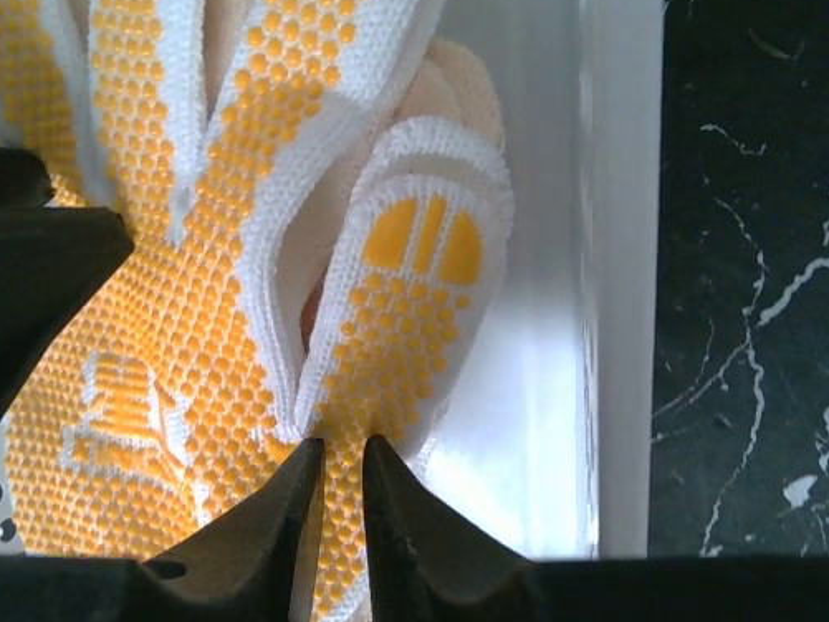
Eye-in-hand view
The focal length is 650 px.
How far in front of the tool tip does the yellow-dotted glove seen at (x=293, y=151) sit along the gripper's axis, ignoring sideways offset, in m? ~0.029 meters
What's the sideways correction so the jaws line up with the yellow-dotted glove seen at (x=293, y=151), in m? Left by 0.009 meters
